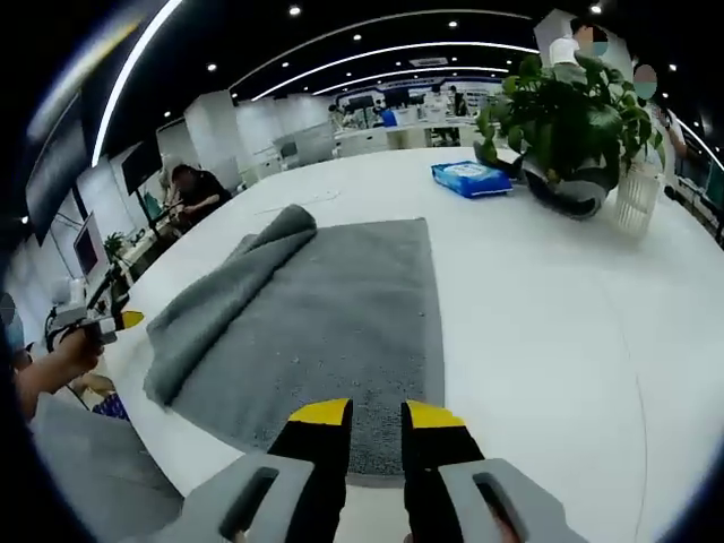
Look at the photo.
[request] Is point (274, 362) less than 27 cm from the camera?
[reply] Yes
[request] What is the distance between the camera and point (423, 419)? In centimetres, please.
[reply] Approximately 8.6 cm
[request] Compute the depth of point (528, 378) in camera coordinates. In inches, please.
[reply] Approximately 5.5 in
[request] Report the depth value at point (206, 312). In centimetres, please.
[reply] Approximately 25.2 cm
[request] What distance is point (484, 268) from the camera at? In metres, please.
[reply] Approximately 0.238 m
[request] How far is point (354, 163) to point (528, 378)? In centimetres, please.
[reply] Approximately 92.2 cm
